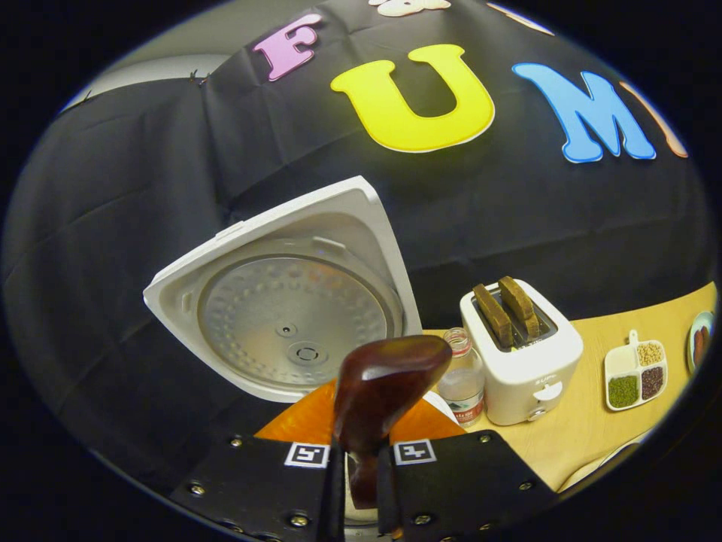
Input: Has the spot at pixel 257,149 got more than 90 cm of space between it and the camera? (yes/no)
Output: No.
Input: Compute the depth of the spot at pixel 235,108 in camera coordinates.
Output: Approximately 50.3 cm.
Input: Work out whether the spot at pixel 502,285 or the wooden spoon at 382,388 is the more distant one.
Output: The spot at pixel 502,285.
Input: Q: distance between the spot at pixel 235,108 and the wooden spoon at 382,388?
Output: Approximately 84.3 cm.
